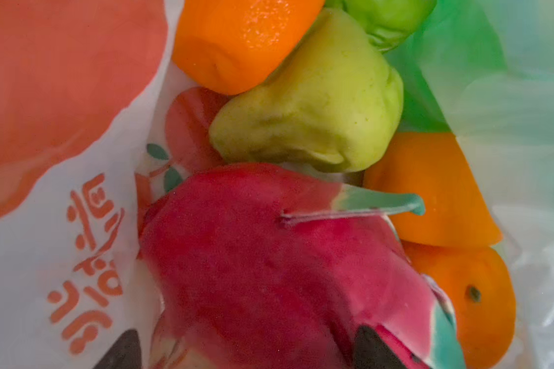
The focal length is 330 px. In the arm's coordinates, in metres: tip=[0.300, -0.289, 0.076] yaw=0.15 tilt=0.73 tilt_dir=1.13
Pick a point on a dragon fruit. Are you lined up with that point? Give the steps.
Dragon fruit: pixel (269, 269)
Spot straight below the gripper: (240, 344)
Gap right in the image ≈ 0.008 m
Gap up in the image ≈ 0.019 m
Image right, in the arm's axes = (cos(yaw), sin(yaw)) = (cos(0.15), sin(0.15)) = (0.989, 0.149)
Image up, in the arm's axes = (-sin(yaw), cos(yaw)) = (-0.149, 0.989)
Move = gap right × image right + gap up × image up = 0.008 × (0.989, 0.149) + 0.019 × (-0.149, 0.989) = (0.005, 0.020) m
Target = tip + move = (0.300, -0.289) + (0.005, 0.020) = (0.305, -0.269) m
Length of the move = √(0.005² + 0.020²) = 0.021 m
Lined up (within 0.02 m)? 0.021 ≥ 0.02, so no
